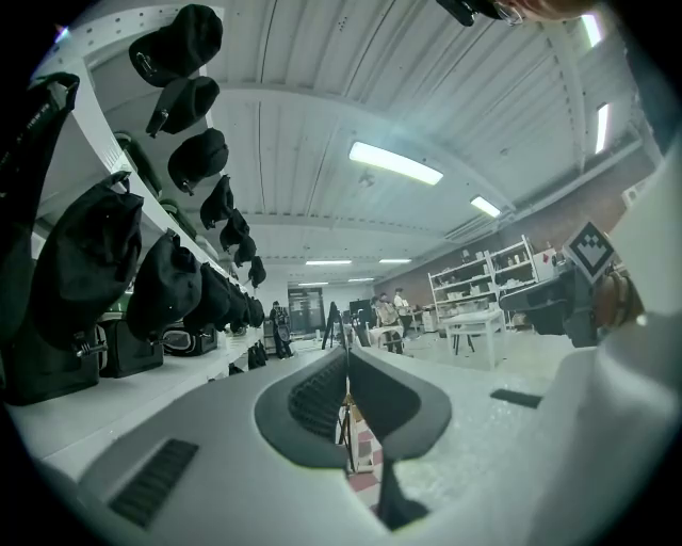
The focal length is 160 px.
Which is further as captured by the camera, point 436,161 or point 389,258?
point 389,258

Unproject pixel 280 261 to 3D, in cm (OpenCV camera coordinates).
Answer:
(-170.9, -21.3, 419.5)

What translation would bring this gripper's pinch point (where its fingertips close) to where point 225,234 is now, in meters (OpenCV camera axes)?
(-0.605, -0.233, 0.585)

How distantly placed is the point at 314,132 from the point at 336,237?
234.5 centimetres

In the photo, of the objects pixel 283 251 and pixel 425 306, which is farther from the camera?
pixel 425 306

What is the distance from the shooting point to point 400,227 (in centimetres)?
339.9

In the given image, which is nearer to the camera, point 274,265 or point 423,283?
point 274,265

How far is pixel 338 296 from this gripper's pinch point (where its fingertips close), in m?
4.934

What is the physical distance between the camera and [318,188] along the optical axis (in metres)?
2.090

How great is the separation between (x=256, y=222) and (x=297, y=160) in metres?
1.253

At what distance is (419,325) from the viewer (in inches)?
196.51

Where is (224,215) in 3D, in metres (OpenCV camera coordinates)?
(-0.483, -0.218, 0.545)

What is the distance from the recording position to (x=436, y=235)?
380.4 cm

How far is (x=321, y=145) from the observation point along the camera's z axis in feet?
4.783

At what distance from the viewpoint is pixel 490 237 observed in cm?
322.6

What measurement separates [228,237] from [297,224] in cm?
198.6

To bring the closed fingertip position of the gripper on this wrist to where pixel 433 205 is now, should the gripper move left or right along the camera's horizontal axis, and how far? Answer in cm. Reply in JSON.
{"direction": "right", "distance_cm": 171.7}

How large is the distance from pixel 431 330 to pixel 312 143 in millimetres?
5395

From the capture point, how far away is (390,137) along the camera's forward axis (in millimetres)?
1399

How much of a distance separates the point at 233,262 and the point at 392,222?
3.044 metres

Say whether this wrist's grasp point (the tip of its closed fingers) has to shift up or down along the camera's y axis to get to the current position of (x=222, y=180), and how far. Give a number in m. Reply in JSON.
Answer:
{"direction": "up", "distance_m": 0.420}

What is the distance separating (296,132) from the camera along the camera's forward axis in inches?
50.00

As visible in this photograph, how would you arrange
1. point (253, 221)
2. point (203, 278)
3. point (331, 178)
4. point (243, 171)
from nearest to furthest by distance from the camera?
point (203, 278)
point (243, 171)
point (331, 178)
point (253, 221)

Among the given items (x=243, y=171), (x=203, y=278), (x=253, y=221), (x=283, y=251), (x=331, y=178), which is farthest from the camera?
(x=283, y=251)

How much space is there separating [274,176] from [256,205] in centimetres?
66.0

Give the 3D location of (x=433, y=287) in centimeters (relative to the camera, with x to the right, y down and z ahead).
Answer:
(280.2, 55.8, 462.9)

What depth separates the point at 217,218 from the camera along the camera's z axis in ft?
1.701
